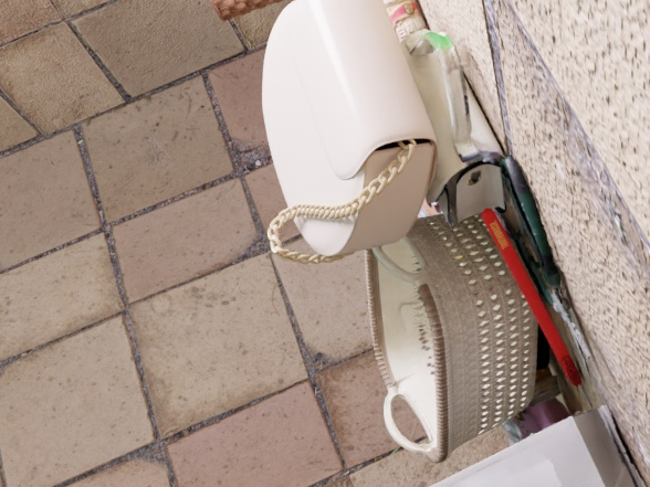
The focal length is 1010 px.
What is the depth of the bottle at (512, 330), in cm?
113.2
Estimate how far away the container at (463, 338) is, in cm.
102.1
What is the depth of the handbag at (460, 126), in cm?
84.6
